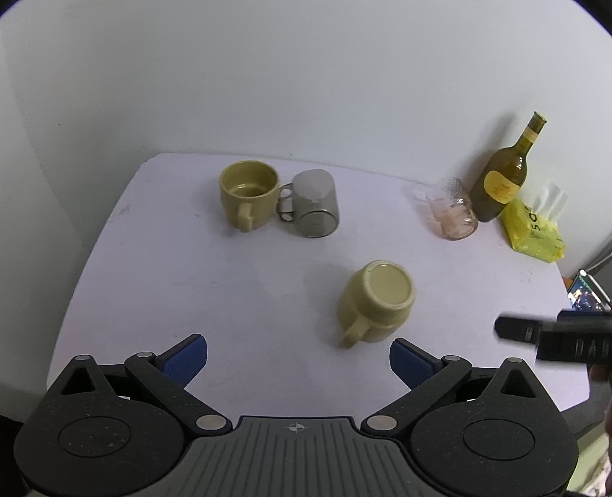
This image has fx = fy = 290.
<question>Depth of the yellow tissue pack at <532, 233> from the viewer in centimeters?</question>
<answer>44.9cm</answer>
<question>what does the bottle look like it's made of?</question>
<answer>dark glass, it seems</answer>
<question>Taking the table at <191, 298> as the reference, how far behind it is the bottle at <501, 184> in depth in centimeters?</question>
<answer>7.5cm</answer>
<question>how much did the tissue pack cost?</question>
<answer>i can't tell its price from the photo.</answer>
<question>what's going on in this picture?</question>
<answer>a black robot gripper is over a white table that has a few mugs, a clear glass, a bottle and a yellow tissue pack on it.</answer>
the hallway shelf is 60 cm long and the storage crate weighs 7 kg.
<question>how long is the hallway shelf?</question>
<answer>the hallway shelf is 60 cm long.</answer>
